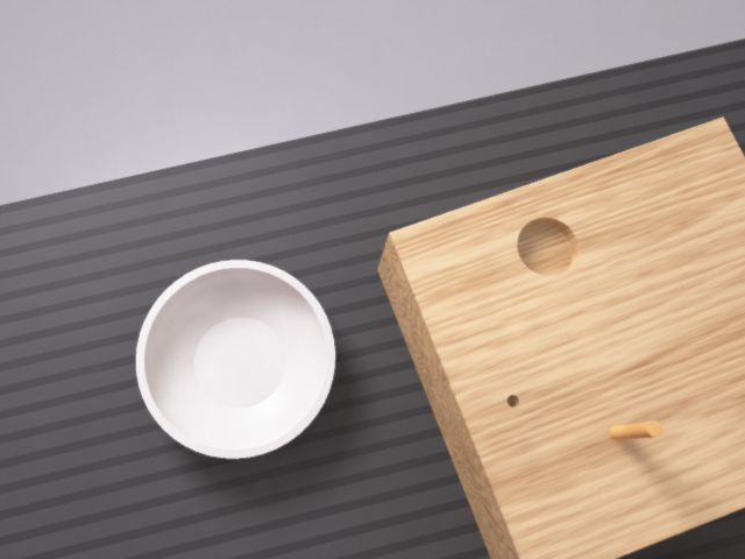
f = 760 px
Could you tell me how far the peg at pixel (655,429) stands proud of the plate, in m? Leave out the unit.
0.038
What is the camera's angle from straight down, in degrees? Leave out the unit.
15
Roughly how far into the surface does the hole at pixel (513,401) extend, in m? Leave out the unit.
0.005
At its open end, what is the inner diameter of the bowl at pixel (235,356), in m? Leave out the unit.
0.089
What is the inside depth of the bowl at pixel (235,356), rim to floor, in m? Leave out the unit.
0.022
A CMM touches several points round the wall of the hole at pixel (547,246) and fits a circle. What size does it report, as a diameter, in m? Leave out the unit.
0.027
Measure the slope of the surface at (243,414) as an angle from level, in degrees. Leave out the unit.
22
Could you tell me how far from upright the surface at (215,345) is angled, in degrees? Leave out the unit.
90
